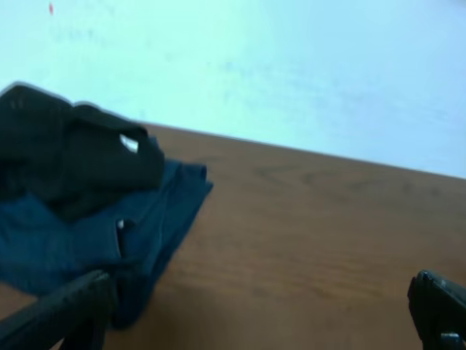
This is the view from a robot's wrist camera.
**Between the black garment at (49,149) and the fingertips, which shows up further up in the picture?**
the black garment at (49,149)

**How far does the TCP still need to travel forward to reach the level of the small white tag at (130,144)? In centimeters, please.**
around 29.8 centimeters

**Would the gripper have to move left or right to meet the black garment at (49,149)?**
left

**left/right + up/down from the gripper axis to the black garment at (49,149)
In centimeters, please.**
21.4 centimeters left, 4.2 centimeters down

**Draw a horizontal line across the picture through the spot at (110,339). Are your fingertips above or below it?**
above

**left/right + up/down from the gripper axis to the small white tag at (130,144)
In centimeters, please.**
16.5 centimeters left, 6.6 centimeters down

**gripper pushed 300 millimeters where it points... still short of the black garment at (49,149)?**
no

